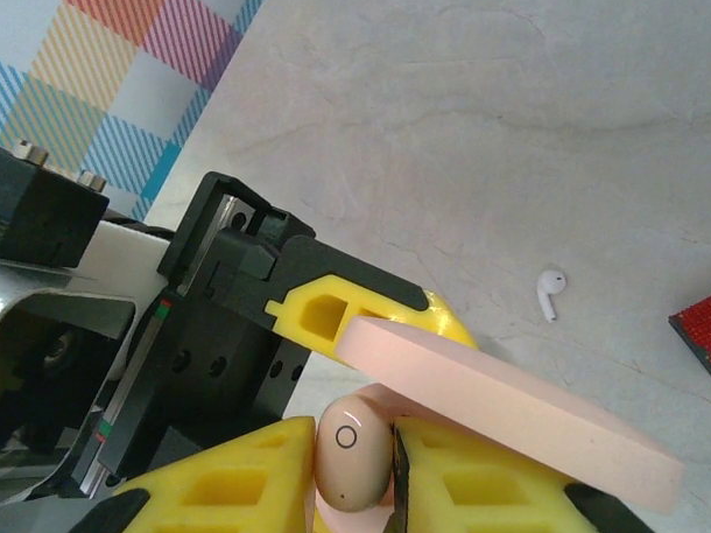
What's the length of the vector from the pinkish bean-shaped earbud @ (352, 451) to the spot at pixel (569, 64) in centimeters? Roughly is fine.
roughly 34 cm
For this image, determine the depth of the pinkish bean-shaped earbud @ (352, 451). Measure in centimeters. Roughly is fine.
Roughly 8 cm.
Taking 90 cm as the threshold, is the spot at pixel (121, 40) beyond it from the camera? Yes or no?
No
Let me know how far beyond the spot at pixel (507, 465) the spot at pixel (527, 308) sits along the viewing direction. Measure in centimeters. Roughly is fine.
Something like 24 cm.
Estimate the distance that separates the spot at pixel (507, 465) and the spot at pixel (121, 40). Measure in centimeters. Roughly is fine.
Somewhere around 61 cm.
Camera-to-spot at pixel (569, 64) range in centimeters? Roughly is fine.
It's about 33 cm away.
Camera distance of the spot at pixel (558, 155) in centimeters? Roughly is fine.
The spot at pixel (558, 155) sits about 32 cm away.
